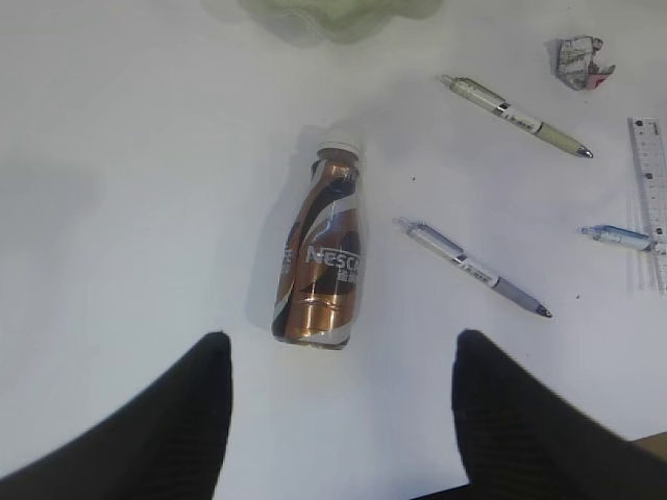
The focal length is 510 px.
> How far forward until the jaws are level with the brown Nescafe coffee bottle at (321, 253)?
22.8 cm
> Left or right of the claw is the brown Nescafe coffee bottle at (321, 253)?
left
